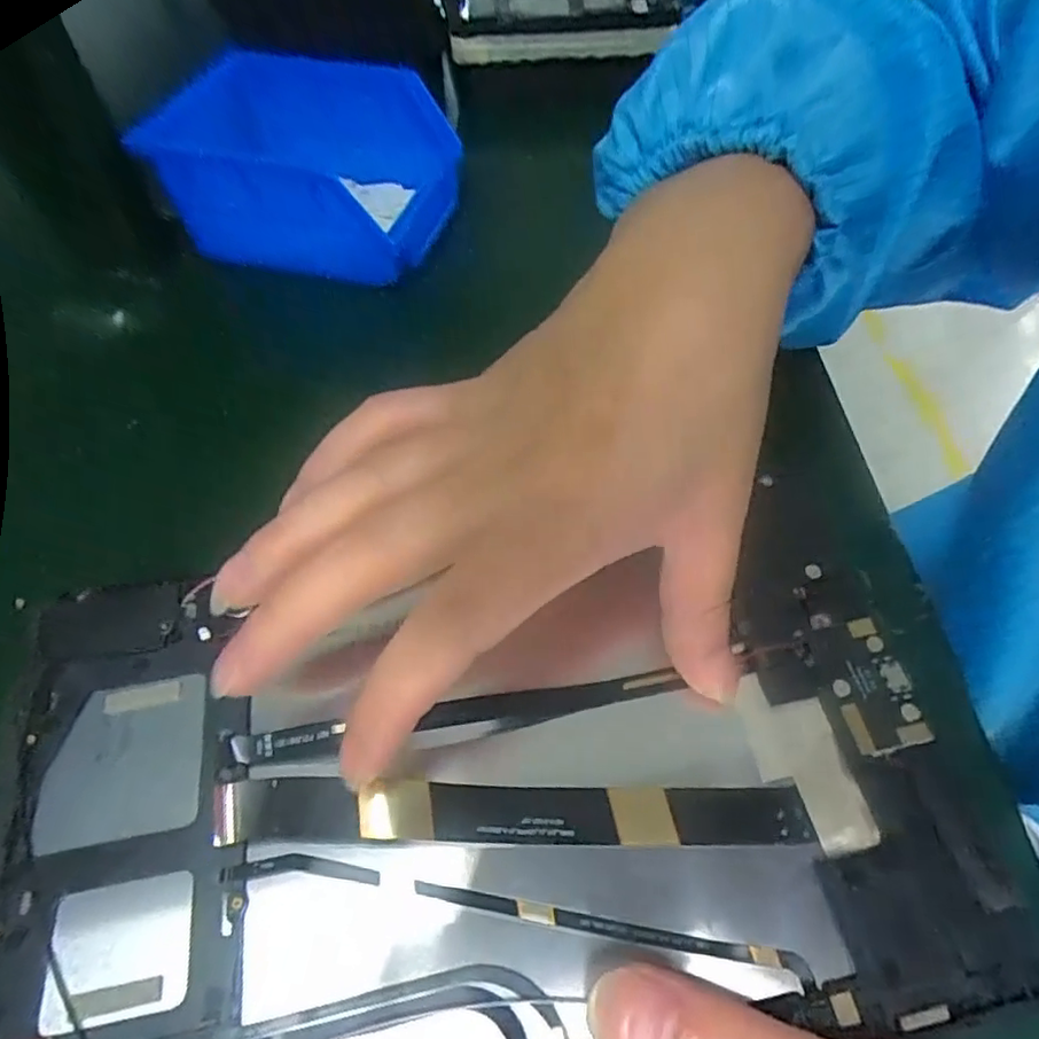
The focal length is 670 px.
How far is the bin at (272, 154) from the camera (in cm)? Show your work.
Endpoints: (123, 139), (459, 190)
Actual size ≈ 18.8 cm
Size in the image = sqrt((459 - 123)^2 + (190 - 139)^2) = 340 px
Distance from the camera = focal length * actual size / size in the image = 670 * 18.8 / 340 = 37.0 cm
